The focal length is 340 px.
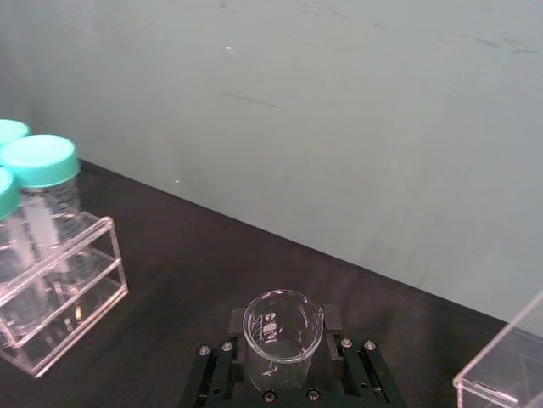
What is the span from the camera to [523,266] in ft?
2.088

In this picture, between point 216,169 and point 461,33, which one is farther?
point 216,169

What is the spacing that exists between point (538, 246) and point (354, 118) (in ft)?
1.333

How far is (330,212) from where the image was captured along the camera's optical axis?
750 mm

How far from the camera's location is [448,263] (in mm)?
704

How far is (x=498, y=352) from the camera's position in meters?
0.205

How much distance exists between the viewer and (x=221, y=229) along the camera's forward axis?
12.80 inches

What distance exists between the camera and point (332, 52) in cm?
55.7

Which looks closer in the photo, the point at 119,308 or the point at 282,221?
the point at 119,308

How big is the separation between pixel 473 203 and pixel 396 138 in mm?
186

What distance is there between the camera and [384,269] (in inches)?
31.10

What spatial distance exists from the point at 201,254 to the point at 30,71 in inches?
35.62

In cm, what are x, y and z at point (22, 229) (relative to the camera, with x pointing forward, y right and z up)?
(17.1, -12.8, -1.3)

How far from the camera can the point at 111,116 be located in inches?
33.22

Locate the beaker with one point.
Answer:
(280, 334)

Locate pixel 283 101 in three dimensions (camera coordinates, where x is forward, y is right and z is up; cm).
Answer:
(64.1, 2.6, 19.8)

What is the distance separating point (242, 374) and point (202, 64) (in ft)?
2.127

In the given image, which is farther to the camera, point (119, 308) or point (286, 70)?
point (286, 70)
